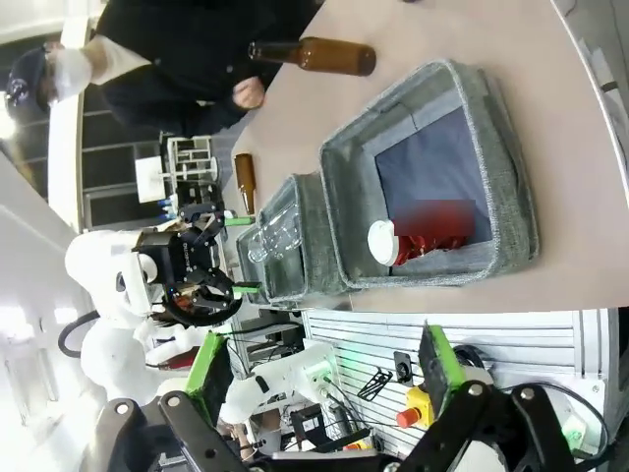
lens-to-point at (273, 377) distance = 106.2 cm
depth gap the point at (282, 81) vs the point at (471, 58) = 46.5 cm
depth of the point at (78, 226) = 495.2 cm
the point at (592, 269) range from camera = 26.8 cm
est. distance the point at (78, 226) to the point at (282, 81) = 563.3 cm
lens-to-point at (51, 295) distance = 327.3 cm
